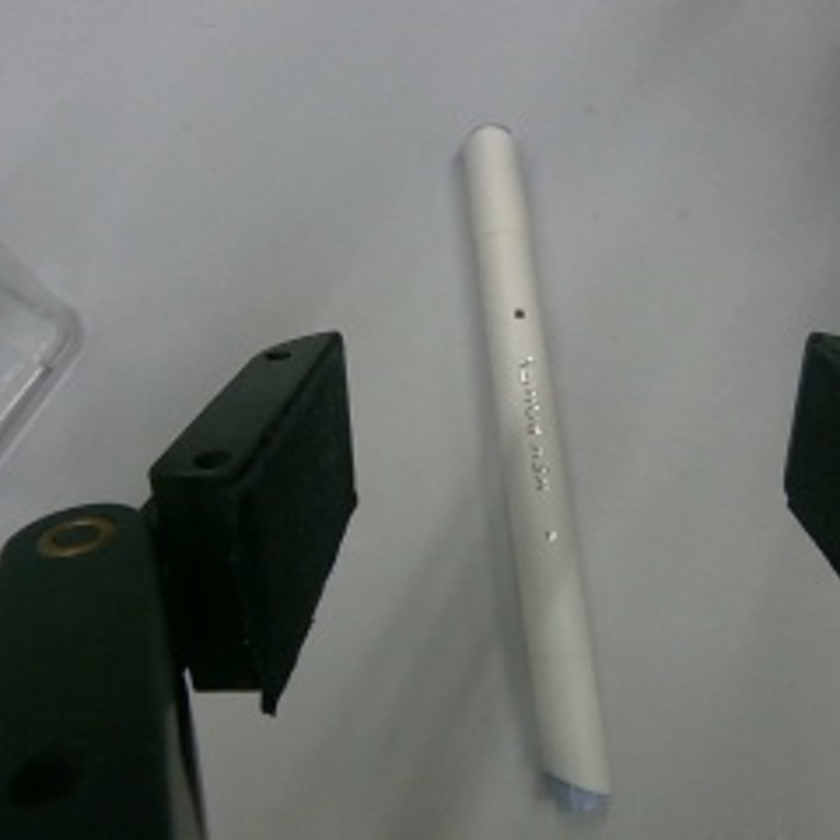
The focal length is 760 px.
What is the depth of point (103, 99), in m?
0.177
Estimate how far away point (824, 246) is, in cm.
19.4
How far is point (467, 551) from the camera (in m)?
0.164
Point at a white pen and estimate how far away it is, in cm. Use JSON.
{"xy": [533, 474], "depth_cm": 16.1}
